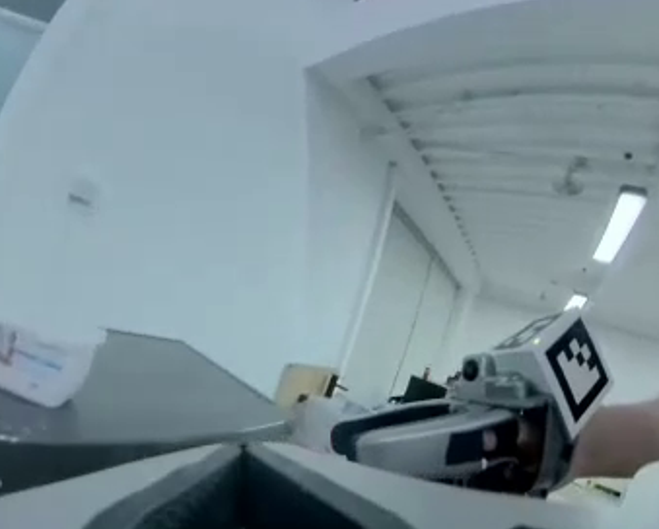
Q: what is distance of the spot at (399, 339) to the camera
Measure in meters.
A: roughly 3.27 metres
Q: Give me the range from the camera to the spot at (94, 226). Measure in meters.
A: roughly 0.81 metres
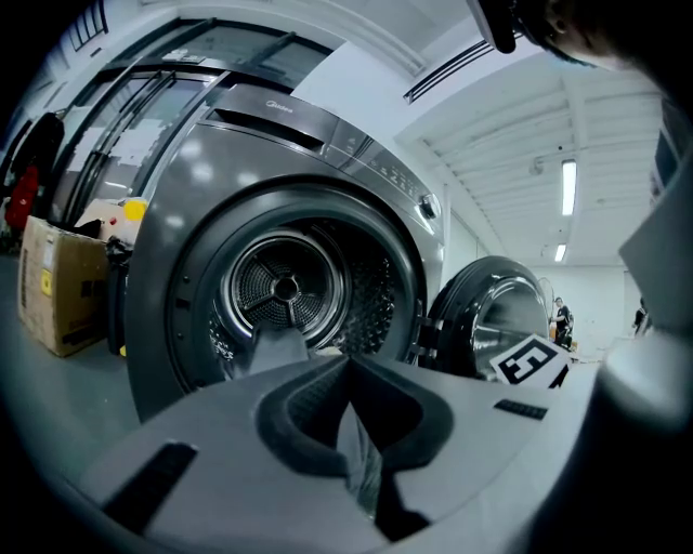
Q: what is distance of the spot at (232, 181) to the camera
Measure in meters.
A: roughly 0.16 metres
Q: Give me the range from the camera to the spot at (256, 201). Measure in meters.
A: roughly 0.19 metres
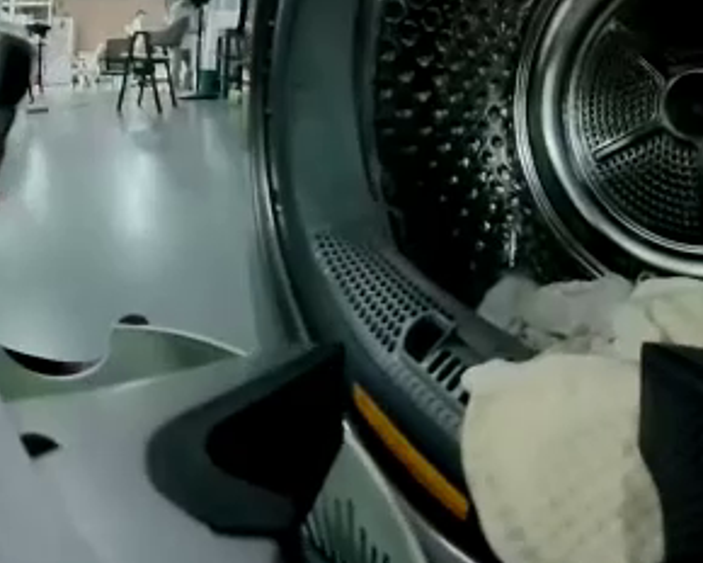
Q: what is distance of the spot at (510, 200) to the camera
Measure in meters.
A: roughly 0.54 metres
Q: Give me the range from the camera to the spot at (684, 265). Measure in meters.
A: roughly 0.37 metres
